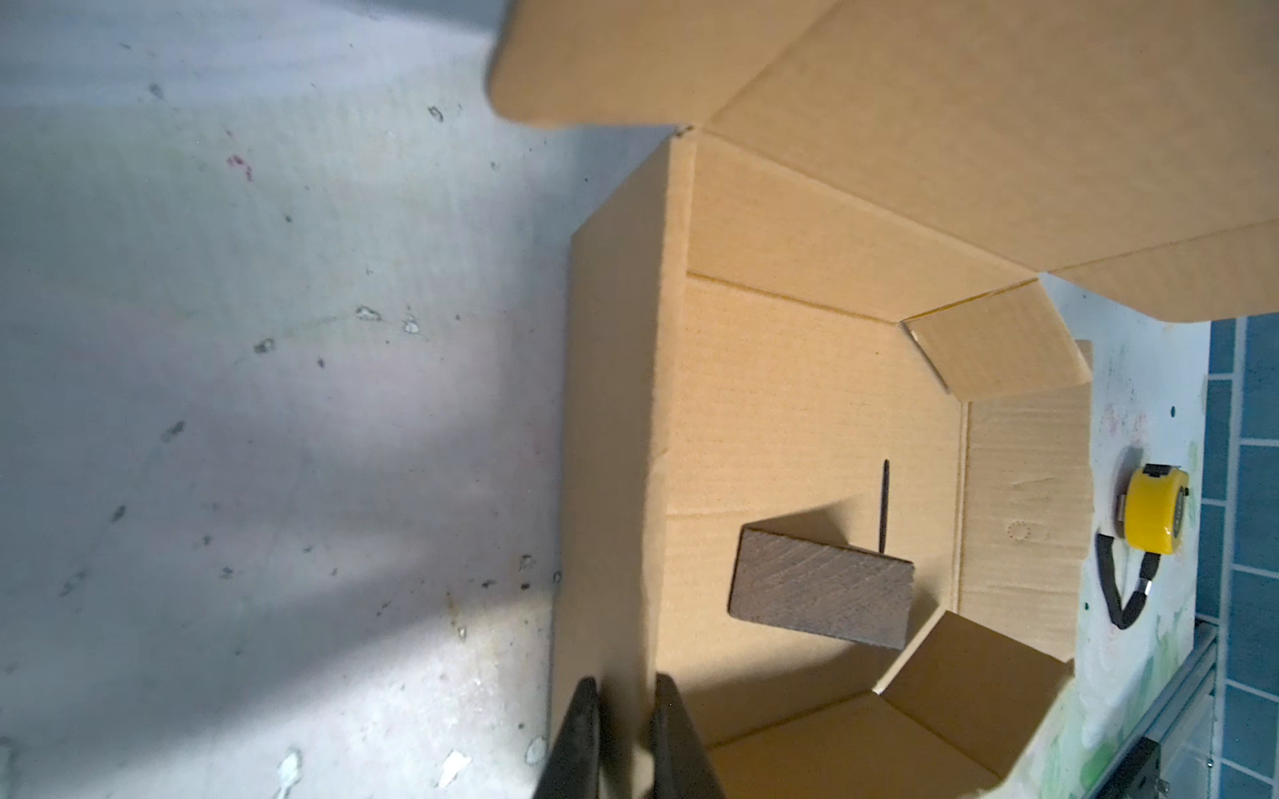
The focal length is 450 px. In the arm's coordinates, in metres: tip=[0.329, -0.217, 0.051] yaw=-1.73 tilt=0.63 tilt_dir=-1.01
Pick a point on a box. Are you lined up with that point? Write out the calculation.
Box: at (815, 323)
Going straight down, the gripper lands at: (555, 624)
Error right in the picture ≈ 0.100 m
Error up in the picture ≈ 0.085 m
Picture right, in the arm's axes = (cos(yaw), sin(yaw)) = (cos(-1.73), sin(-1.73)) = (-0.159, -0.987)
Picture up, in the arm's axes = (-sin(yaw), cos(yaw)) = (0.987, -0.159)
Move = error right × picture right + error up × picture up = 0.100 × (-0.159, -0.987) + 0.085 × (0.987, -0.159) = (0.068, -0.112) m
Goal = tip + move = (0.329, -0.217) + (0.068, -0.112) = (0.397, -0.329) m
Distance to move = √(0.068² + (-0.112)²) = 0.131 m
Lined up (within 0.02 m)? 0.131 ≥ 0.02, so no
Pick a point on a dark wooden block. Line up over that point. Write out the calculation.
Dark wooden block: at (806, 586)
Going straight down, the gripper lands at: (555, 624)
Error right in the picture ≈ 0.087 m
Error up in the picture ≈ -0.002 m
Picture right, in the arm's axes = (cos(yaw), sin(yaw)) = (cos(-1.73), sin(-1.73)) = (-0.159, -0.987)
Picture up, in the arm's axes = (-sin(yaw), cos(yaw)) = (0.987, -0.159)
Move = error right × picture right + error up × picture up = 0.087 × (-0.159, -0.987) + (-0.002) × (0.987, -0.159) = (-0.016, -0.086) m
Goal = tip + move = (0.329, -0.217) + (-0.016, -0.086) = (0.313, -0.303) m
Distance to move = √((-0.016)² + (-0.086)²) = 0.087 m
Lined up before the move (within 0.02 m)? 0.087 ≥ 0.02, so no
